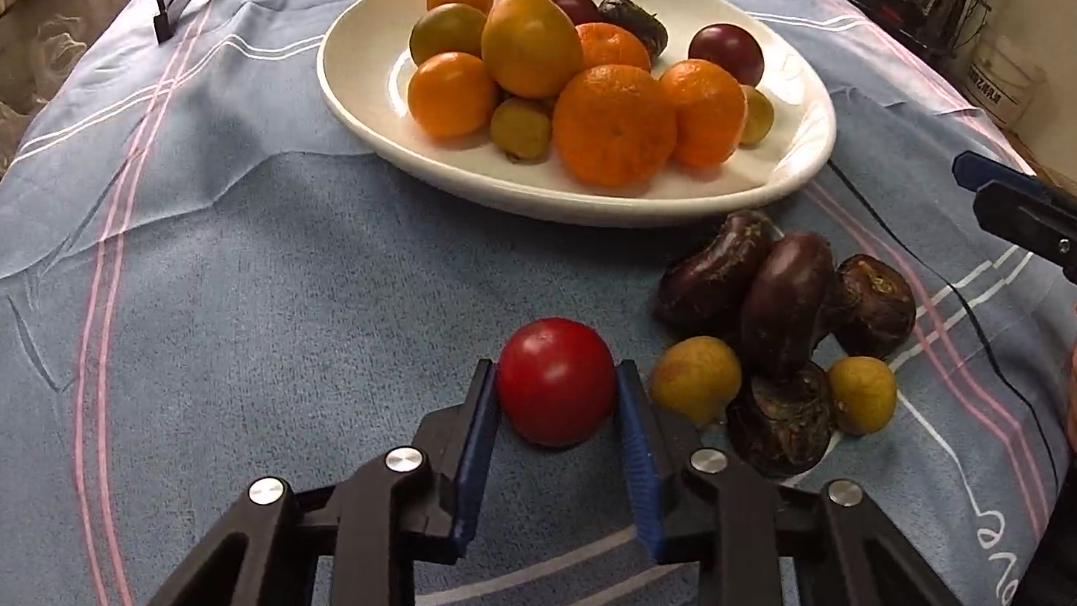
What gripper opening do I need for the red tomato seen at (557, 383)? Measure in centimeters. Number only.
2.9
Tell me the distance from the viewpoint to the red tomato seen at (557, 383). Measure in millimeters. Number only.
103
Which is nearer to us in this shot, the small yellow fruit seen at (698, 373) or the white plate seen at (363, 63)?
small yellow fruit
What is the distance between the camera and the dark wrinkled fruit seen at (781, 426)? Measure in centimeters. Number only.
10.9
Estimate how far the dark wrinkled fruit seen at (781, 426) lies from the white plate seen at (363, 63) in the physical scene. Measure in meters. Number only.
0.225
